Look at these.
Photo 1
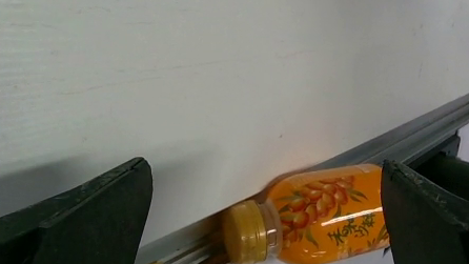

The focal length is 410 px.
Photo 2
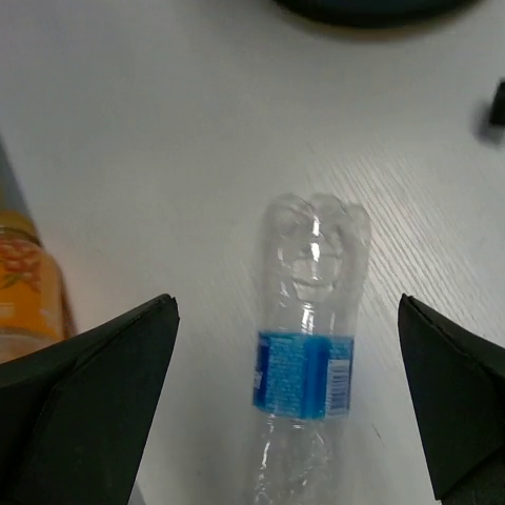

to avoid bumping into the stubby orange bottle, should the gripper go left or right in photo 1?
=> Left.
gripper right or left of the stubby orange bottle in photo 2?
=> Right.
